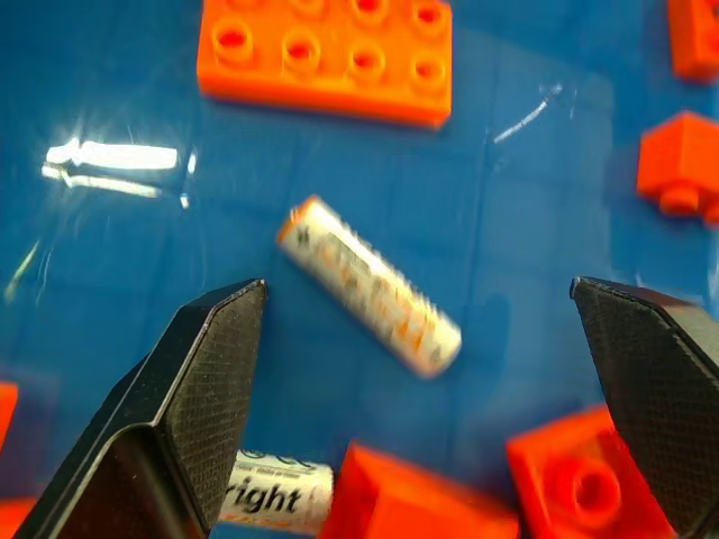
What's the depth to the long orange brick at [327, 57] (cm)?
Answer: approx. 10.6 cm
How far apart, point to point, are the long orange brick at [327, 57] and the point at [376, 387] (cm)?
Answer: approx. 8.0 cm
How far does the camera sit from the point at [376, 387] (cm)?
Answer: approx. 10.7 cm
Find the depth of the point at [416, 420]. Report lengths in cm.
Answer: approx. 10.7 cm
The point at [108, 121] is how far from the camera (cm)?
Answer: approx. 10.6 cm
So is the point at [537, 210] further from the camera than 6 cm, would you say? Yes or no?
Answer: yes
